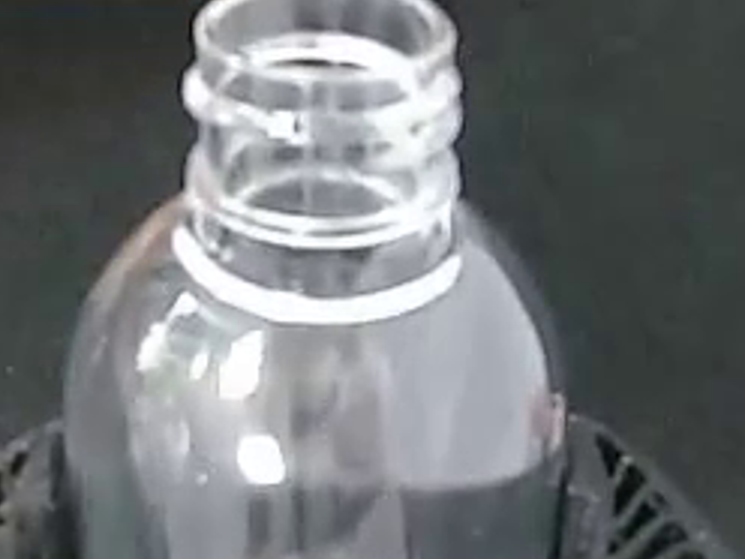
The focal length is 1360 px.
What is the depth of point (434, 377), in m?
0.110
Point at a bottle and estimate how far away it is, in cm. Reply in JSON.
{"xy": [316, 398], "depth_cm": 10.9}
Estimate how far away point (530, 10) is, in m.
0.272
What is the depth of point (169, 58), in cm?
26.2
